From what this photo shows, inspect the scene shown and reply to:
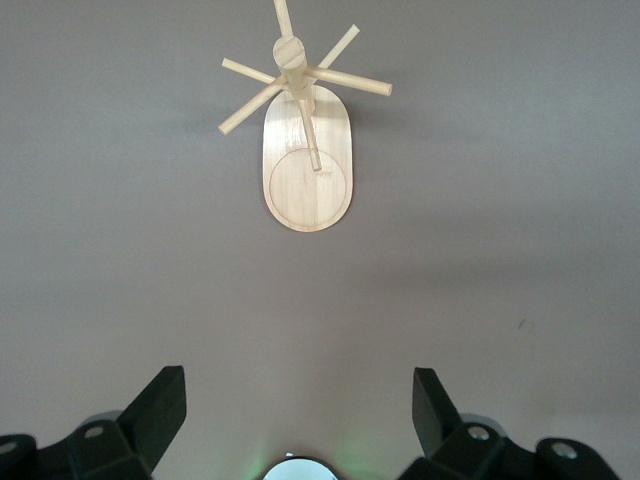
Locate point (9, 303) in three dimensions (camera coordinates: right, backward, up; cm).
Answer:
(-53.1, -65.1, -10.0)

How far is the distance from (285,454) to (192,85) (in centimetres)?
65.2

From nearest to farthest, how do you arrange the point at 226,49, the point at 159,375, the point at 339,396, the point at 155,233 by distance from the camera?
the point at 159,375 → the point at 226,49 → the point at 155,233 → the point at 339,396

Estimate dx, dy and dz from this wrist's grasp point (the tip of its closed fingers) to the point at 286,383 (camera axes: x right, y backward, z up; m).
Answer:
(-0.054, -0.516, -0.182)

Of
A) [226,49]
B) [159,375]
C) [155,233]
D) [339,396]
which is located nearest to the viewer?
[159,375]

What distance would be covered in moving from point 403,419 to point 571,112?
577 mm

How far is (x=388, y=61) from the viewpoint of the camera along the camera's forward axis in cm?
57.3

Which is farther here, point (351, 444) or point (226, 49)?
point (351, 444)

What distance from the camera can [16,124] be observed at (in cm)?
59.4

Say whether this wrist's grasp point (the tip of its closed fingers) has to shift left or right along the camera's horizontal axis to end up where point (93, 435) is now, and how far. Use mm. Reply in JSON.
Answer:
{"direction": "left", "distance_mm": 51}

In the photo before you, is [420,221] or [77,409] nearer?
[420,221]

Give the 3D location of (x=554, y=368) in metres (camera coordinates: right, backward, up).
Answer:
(0.402, -0.669, -0.216)

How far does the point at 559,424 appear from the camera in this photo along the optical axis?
691mm

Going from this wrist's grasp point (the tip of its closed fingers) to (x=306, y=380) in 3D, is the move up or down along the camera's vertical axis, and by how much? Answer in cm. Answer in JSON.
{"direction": "down", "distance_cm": 17.7}

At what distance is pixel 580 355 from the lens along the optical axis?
0.663m

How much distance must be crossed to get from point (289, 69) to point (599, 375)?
0.726 m

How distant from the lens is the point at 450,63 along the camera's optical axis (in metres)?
0.574

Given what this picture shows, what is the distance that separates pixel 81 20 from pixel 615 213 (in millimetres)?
872

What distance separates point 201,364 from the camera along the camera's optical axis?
2.209ft

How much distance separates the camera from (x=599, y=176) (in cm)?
60.5

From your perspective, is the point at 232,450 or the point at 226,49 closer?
the point at 226,49

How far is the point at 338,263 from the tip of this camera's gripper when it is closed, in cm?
47.4

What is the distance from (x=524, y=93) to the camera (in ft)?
1.908

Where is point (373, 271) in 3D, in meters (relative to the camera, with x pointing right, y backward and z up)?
(0.083, -0.638, -0.045)

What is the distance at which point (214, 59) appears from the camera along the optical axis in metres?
0.575

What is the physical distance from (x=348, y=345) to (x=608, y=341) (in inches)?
17.54

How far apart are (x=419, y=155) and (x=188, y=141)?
1.177 ft
